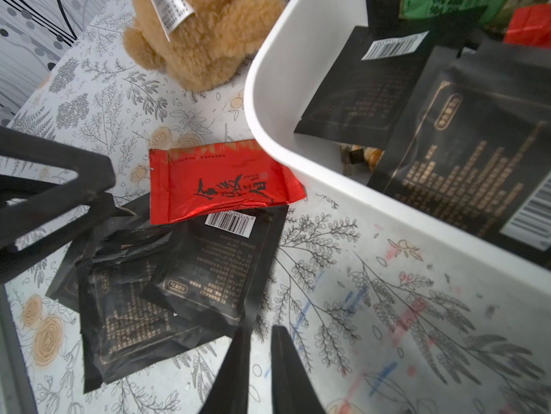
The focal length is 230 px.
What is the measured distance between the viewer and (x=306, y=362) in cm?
13.8

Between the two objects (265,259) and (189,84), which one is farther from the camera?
(189,84)

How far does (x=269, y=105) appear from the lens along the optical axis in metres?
0.14

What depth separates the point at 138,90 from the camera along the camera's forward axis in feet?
0.87

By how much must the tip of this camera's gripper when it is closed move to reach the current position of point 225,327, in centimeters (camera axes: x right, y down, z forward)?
(-2.8, 2.3, 5.5)

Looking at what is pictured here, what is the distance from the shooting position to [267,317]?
0.499 feet

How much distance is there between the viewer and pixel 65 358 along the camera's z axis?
0.611 feet

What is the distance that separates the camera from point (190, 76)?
0.640 feet

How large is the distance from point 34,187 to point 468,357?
26.9 centimetres

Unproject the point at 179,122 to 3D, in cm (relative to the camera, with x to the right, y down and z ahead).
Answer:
(-9.7, -8.0, 22.9)

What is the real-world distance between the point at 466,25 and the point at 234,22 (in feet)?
0.43

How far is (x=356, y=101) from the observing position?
14.7 cm

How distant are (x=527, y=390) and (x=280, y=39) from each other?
0.20 meters

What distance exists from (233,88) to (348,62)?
0.11m

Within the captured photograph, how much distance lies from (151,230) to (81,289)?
5.8 cm

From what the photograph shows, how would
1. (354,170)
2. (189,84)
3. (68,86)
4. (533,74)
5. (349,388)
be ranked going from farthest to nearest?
(68,86)
(189,84)
(354,170)
(349,388)
(533,74)

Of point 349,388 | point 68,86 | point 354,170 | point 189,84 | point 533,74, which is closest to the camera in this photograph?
point 533,74

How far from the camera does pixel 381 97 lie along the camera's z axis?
0.14 meters

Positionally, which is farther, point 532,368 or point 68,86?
point 68,86

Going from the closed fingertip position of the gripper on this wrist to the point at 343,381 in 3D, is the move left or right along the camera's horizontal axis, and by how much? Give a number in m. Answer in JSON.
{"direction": "right", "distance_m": 0.043}

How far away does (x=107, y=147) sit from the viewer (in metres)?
0.25

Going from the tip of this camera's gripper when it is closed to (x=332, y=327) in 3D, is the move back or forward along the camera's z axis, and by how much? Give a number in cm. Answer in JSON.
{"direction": "forward", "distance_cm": 4.5}

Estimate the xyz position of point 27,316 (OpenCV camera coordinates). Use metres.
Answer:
(-0.246, 0.101, 0.212)

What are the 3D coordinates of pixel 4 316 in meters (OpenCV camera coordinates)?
(-0.280, 0.106, 0.220)

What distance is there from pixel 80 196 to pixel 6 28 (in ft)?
1.61

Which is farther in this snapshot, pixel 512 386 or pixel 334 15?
pixel 334 15

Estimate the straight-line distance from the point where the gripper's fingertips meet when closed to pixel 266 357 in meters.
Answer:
0.06
